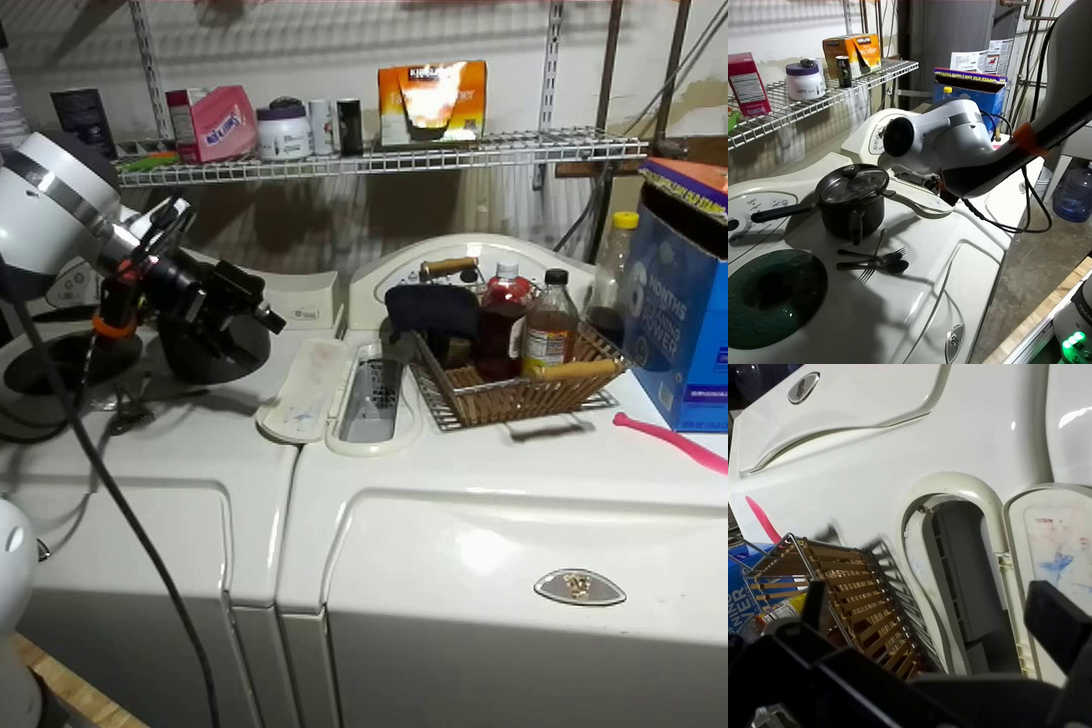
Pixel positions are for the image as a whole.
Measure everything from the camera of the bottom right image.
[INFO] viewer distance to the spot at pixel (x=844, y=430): 43.0 cm
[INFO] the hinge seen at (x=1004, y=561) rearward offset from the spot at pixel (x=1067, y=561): 4.5 cm
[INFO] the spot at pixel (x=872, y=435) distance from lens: 38.8 cm
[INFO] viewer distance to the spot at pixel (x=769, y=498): 63.0 cm
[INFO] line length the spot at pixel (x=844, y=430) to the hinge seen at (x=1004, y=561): 23.8 cm
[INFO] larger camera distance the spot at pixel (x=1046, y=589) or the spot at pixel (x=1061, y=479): the spot at pixel (x=1061, y=479)
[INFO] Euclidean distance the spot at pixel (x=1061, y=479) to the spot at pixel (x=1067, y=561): 5.7 cm
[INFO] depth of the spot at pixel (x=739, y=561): 59.7 cm
